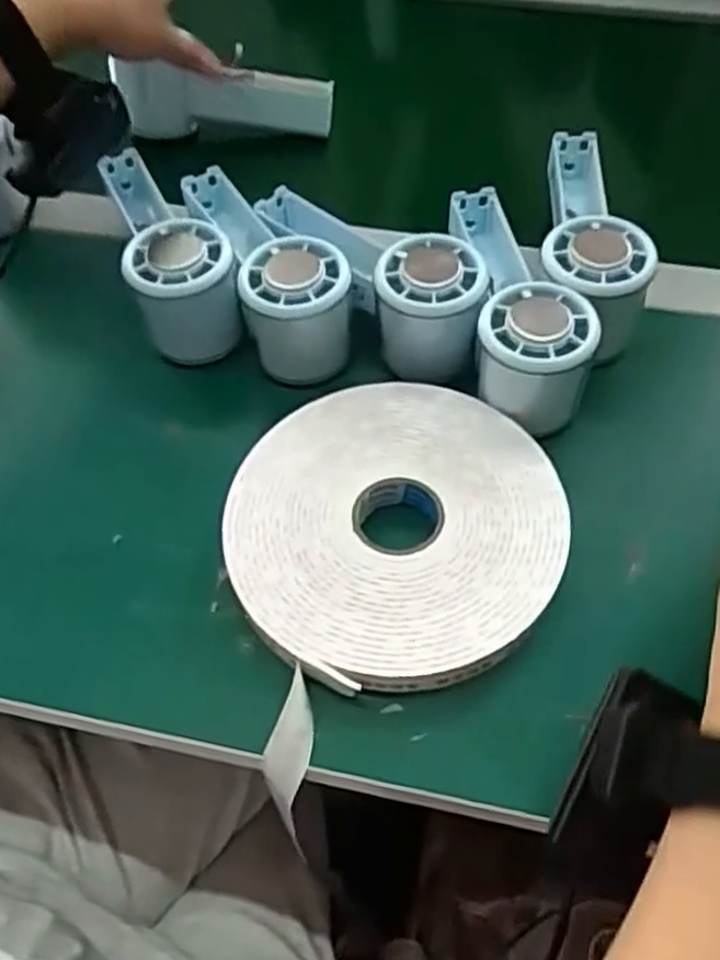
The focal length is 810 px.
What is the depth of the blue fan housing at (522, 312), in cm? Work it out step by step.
Edges: (493, 188), (539, 438)
Real span ~ 13.7 cm
Span in pixels = sqrt((539 - 493)**2 + (438 - 188)**2) = 254 px
Depth = focal length * real span / span in pixels = 810 * 13.7 / 254 = 43.7 cm
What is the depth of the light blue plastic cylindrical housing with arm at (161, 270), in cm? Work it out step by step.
Edges: (127, 148), (220, 360)
Real span ~ 13.5 cm
Span in pixels = sqrt((220 - 127)**2 + (360 - 148)**2) = 232 px
Depth = focal length * real span / span in pixels = 810 * 13.5 / 232 = 47.1 cm
